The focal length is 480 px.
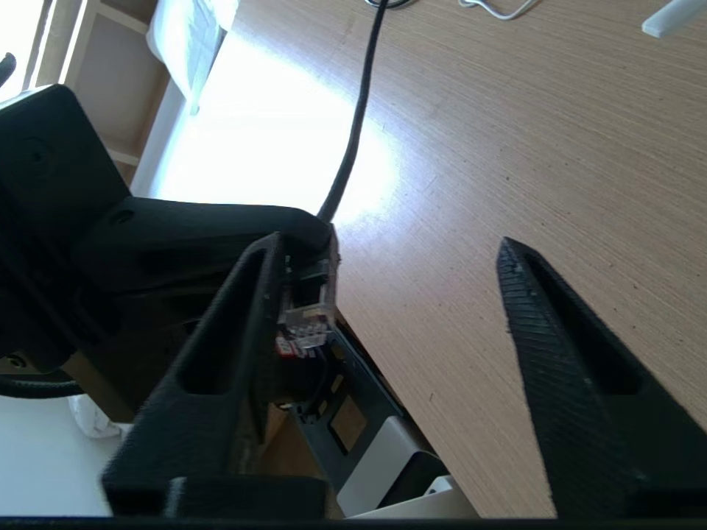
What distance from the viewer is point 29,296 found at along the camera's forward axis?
5.29 inches

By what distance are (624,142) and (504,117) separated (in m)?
0.108

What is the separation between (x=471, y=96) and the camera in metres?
0.435

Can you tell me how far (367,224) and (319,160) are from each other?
146 mm

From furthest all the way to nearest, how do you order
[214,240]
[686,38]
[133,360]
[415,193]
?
[415,193], [686,38], [133,360], [214,240]

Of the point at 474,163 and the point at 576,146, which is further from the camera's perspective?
the point at 474,163

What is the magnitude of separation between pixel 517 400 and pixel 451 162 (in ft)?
0.724

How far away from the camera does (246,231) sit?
132 mm

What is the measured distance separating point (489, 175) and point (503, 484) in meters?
0.250

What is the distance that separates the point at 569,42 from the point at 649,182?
0.135m

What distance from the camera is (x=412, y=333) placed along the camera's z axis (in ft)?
1.496

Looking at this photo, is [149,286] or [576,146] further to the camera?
[576,146]

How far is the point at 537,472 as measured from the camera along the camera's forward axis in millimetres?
335

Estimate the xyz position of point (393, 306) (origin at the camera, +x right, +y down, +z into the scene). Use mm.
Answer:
(41, 43, 483)

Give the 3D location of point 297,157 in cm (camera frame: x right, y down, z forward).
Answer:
(-8.1, -15.4, 68.1)

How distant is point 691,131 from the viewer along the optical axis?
0.286m

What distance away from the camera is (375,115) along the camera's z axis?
21.66 inches

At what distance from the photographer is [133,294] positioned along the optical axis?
14.4cm

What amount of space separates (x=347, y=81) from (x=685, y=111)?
402 mm

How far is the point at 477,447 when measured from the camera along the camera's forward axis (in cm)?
37.7

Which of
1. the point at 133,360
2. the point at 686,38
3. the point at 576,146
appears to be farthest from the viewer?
the point at 576,146

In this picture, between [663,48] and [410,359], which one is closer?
[663,48]

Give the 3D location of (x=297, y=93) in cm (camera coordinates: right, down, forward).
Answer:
(-8.5, -25.8, 70.9)
